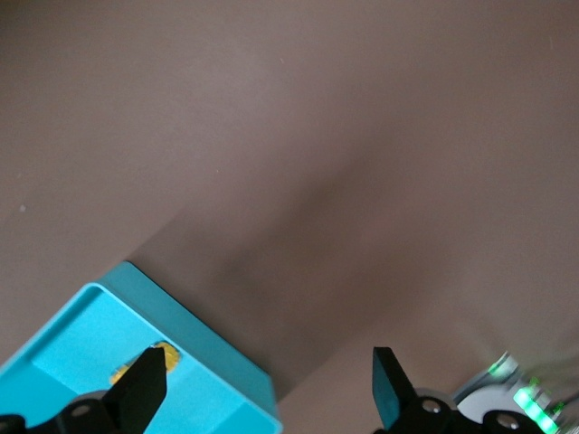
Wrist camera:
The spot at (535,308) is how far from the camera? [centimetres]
59.2 centimetres
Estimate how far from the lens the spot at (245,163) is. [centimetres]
47.8 centimetres
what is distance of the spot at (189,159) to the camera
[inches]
18.5 inches
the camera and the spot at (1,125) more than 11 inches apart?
Yep
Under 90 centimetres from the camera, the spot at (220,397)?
Yep
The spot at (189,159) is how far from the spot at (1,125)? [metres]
0.232 metres
